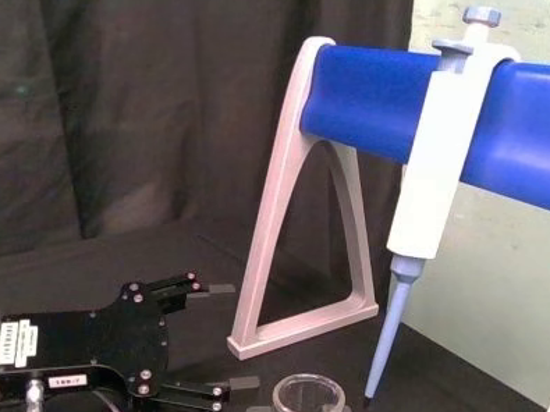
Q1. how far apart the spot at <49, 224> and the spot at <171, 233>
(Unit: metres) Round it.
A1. 0.16 m

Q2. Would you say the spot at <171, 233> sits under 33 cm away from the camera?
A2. nope

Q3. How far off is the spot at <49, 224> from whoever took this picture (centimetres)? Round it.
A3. 71 cm

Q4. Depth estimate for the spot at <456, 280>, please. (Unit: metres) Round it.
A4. 0.88 m

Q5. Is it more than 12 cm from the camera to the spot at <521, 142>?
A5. yep

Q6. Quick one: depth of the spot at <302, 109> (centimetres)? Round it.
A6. 45 cm

